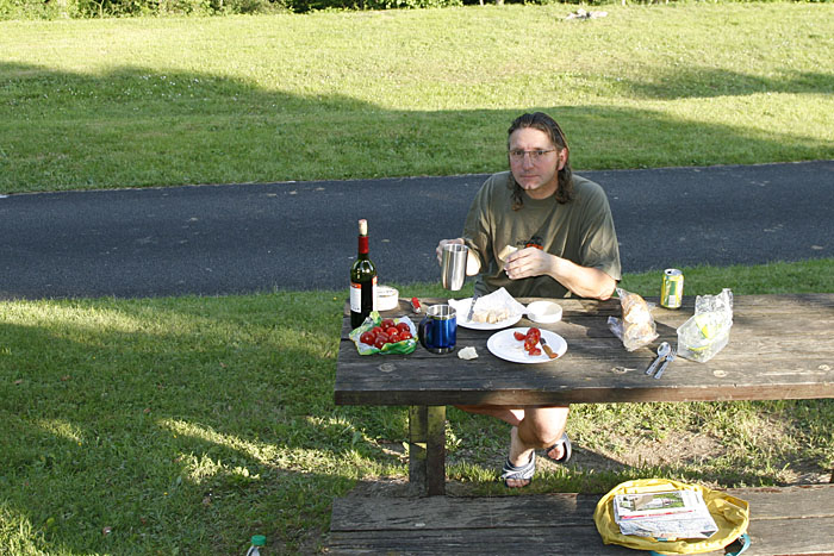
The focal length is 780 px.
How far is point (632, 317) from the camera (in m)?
2.953
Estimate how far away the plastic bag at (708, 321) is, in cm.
285.0
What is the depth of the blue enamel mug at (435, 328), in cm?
288.3
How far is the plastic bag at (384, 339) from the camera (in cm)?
289.8
